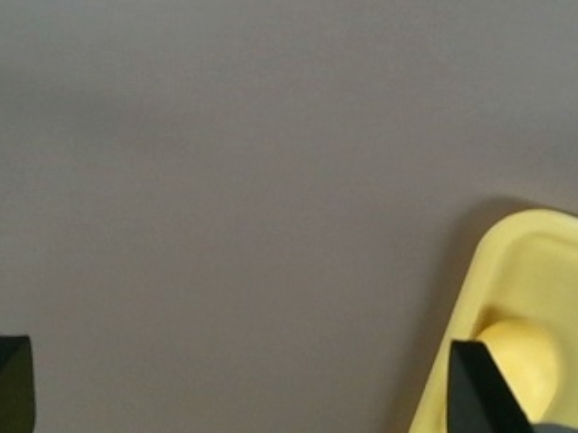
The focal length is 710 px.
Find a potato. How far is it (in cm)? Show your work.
Pixel: (520, 359)
Edges: (504, 320), (553, 397)
Size in pixels = √((553 - 504)² + (397 - 320)²) = 91 px
Real size ≈ 5.9 cm
Distance = focal length · real size / size in pixels = 710 · 5.9 / 91 = 46.0 cm
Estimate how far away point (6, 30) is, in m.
0.478
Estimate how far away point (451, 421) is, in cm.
14.7
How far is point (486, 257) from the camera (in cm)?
44.1
